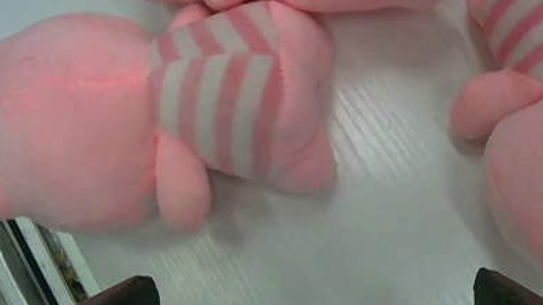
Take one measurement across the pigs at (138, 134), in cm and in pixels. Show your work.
Physical span ≈ 10.1 cm
Endpoints: (131, 21), (144, 219)
Span in the image = √((144 − 131)² + (219 − 21)²) = 198 px
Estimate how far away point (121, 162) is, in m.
0.26
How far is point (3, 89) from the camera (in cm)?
25.4
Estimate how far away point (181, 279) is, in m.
0.31
